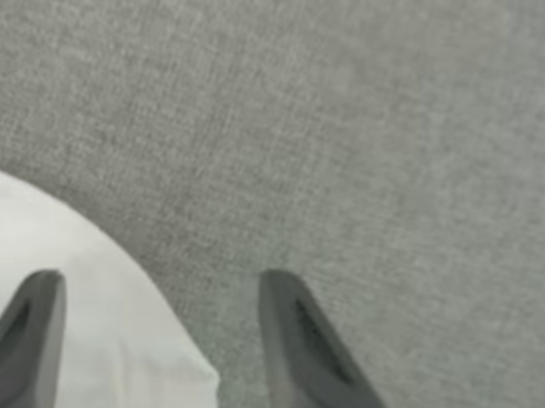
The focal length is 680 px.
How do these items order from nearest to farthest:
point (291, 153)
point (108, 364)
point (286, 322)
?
point (286, 322), point (108, 364), point (291, 153)

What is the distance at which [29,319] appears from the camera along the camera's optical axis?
0.291 feet

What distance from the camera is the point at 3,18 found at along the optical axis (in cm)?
12.4

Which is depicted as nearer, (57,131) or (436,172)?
(57,131)

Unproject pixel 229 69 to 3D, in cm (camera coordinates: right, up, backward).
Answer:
(-0.9, 2.8, -13.9)

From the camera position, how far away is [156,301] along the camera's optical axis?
12.5 centimetres

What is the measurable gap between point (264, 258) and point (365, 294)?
0.078 ft

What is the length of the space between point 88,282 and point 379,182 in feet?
0.216

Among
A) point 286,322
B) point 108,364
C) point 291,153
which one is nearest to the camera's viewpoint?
point 286,322

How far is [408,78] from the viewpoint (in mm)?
154

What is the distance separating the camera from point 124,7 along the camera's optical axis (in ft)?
0.434

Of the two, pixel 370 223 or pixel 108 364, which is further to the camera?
pixel 370 223

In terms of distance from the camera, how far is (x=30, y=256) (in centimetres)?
11.6

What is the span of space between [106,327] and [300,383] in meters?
0.049

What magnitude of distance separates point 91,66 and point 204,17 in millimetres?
26

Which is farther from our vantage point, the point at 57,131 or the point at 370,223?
the point at 370,223

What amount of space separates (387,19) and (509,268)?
6.1 centimetres

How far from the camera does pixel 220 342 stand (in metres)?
0.133

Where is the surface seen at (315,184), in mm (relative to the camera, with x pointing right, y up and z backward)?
(8, 4, -143)

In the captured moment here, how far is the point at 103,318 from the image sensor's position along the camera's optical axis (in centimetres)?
12.0

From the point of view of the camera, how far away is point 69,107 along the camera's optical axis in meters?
0.126

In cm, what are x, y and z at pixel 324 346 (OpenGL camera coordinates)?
(0.7, -1.9, -9.1)
